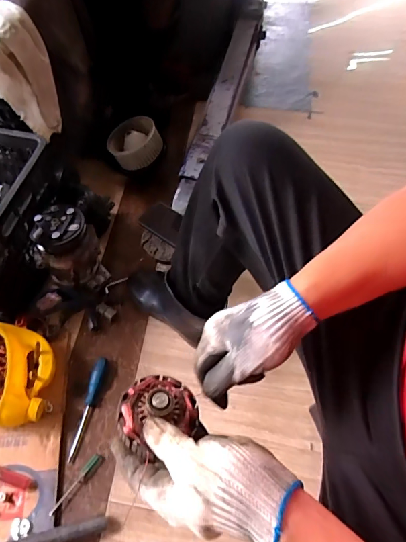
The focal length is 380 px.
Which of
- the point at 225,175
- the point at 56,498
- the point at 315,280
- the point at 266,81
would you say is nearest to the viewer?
the point at 315,280

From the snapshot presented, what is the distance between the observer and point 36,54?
713mm

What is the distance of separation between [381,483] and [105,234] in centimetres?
78.3

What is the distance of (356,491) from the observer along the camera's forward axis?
41.6 cm

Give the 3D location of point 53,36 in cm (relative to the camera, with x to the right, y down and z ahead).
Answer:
(-31.3, -48.9, 73.6)

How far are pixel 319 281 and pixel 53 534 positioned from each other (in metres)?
0.613

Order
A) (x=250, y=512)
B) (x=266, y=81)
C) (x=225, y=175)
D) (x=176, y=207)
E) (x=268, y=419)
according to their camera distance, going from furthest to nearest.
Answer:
(x=266, y=81) > (x=176, y=207) > (x=268, y=419) > (x=225, y=175) > (x=250, y=512)

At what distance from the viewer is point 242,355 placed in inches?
14.33

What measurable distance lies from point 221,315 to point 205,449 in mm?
128

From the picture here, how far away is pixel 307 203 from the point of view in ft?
1.674

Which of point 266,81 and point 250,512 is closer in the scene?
point 250,512

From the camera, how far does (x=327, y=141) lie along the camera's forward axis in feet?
4.188

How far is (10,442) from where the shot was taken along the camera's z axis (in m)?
0.712

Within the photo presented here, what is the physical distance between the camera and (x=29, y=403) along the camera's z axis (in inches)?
27.25

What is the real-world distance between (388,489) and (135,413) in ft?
0.852

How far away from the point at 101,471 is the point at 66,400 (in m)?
0.154

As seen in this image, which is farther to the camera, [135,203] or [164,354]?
[135,203]

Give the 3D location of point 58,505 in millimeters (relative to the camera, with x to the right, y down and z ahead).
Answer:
(-263, 417, 683)

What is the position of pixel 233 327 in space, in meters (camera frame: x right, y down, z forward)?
(0.028, 0.053, 0.371)

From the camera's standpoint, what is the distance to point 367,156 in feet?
4.223

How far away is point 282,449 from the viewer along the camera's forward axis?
0.758 meters

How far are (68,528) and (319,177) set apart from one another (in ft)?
2.247

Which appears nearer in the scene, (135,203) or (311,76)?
(135,203)
